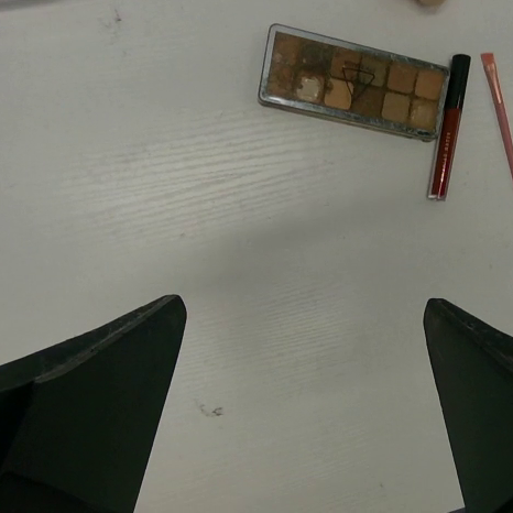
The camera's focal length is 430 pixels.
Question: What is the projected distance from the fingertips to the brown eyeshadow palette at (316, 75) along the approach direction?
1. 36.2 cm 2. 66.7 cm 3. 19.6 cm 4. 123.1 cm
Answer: 3

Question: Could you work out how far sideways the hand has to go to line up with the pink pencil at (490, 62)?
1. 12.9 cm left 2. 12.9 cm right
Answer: 2

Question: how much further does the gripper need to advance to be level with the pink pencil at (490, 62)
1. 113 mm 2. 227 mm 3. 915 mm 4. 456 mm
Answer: 2

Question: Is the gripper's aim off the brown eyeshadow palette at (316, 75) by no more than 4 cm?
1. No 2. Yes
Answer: 2

